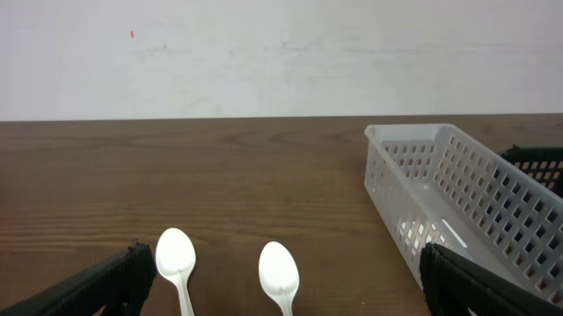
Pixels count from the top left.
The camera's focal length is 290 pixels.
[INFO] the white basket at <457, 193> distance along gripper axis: 24.4 centimeters.
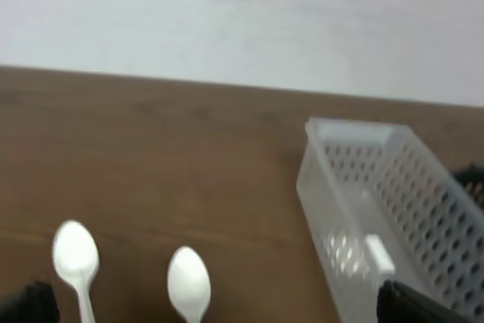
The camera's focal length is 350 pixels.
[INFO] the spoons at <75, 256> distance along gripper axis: 17.9 centimeters.
